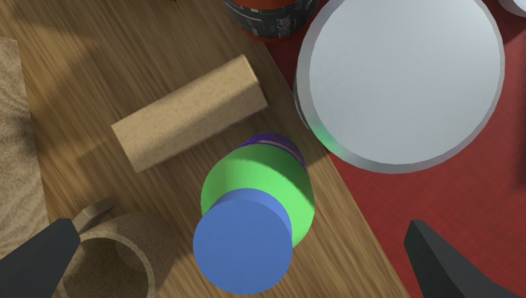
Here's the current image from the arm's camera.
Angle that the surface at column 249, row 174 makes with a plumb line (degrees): 24°
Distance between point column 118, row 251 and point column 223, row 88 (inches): 6 inches
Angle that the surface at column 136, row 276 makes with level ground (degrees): 79°
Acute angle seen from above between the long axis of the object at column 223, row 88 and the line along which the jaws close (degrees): 27°
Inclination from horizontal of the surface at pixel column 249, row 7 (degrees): 89°
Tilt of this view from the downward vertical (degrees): 9°
